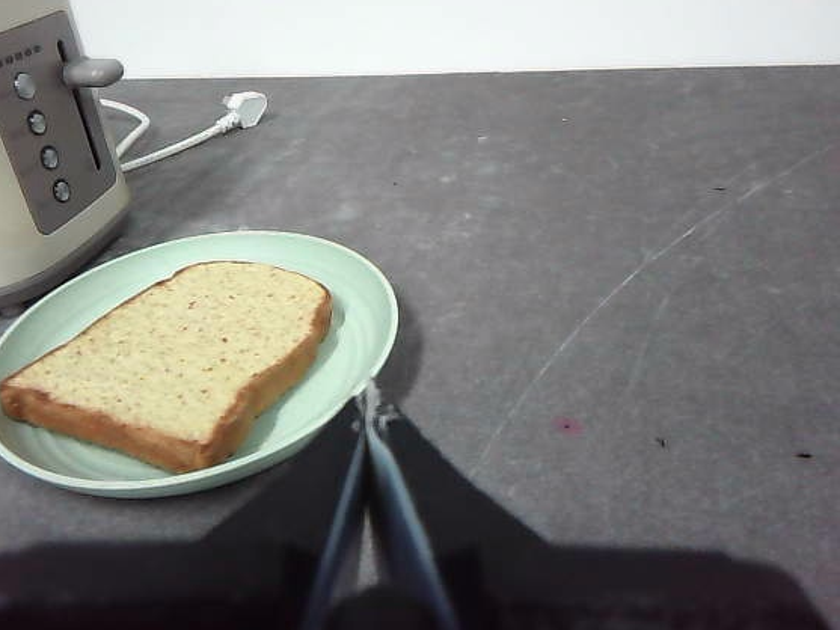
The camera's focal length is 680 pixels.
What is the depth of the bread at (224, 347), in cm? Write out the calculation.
Physical size ≈ 13.3 cm
Edge pixels: (83, 439), (320, 286)
Size in pixels = √((320 - 83)² + (439 - 286)²) = 282 px
Depth = focal length · physical size / size in pixels = 680 · 13.3 / 282 = 32.1 cm
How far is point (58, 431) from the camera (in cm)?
30.3
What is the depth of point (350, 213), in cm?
48.0
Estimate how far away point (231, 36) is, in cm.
77.1
